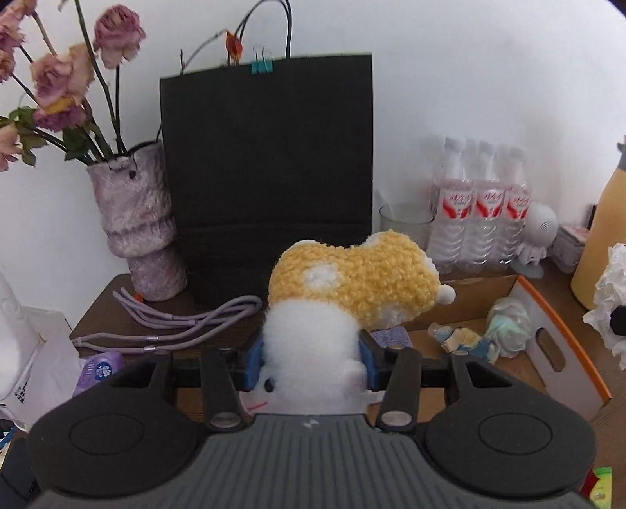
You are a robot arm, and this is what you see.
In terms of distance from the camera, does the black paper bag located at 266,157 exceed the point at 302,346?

yes

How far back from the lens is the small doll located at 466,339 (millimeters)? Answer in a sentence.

The small doll located at 466,339 sits 293 millimeters from the camera.

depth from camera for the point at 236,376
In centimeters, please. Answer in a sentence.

The camera is separated from the point at 236,376 by 9.0 centimeters.

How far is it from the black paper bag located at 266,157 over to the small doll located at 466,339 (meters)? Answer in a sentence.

Measured in 3D, the distance from the black paper bag located at 266,157 to the small doll located at 466,339 is 0.304 meters.

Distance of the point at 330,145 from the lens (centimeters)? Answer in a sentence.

In this image, the depth of the point at 330,145 is roughly 29.3 centimeters.

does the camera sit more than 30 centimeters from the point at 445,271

yes

